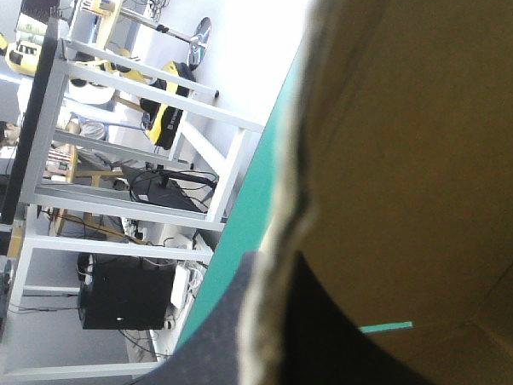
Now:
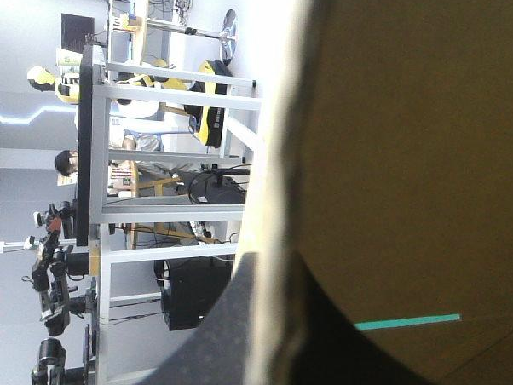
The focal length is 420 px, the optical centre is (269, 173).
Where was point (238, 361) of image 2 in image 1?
on the gripper
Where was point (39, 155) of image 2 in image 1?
out of view
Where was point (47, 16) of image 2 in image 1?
out of view
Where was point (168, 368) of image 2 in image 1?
on the gripper
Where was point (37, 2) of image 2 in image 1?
out of view
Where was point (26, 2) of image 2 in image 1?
out of view
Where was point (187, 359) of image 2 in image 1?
on the gripper
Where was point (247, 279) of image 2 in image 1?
on the gripper
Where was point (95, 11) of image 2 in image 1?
out of view
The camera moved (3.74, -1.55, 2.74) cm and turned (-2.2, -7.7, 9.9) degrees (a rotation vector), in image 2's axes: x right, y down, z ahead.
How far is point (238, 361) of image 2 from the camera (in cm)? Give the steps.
Match in image 1: it moves with the camera, so can't triangulate
Depth ≈ 6.8 cm
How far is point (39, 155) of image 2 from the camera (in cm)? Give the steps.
Match in image 1: out of view, so can't triangulate
Depth ≈ 499.1 cm
